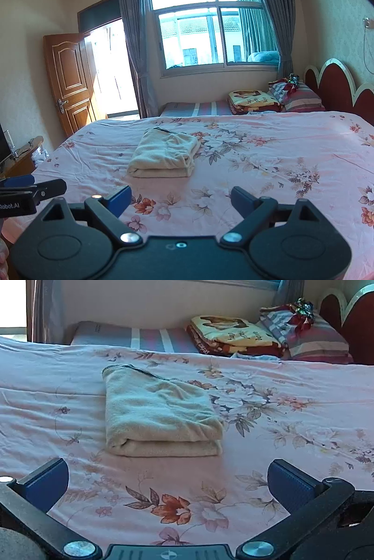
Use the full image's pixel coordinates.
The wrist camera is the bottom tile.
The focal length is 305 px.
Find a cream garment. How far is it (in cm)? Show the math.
Pixel: (159, 416)
Endpoints: (105, 410), (214, 410)
Span in pixels = 214 - 105 = 109 px
True span ~ 20.5 cm
Depth = focal length * true span / span in pixels = 305 * 20.5 / 109 = 57.4 cm
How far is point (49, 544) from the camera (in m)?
0.062
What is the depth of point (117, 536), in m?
0.354
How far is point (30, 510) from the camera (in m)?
0.078
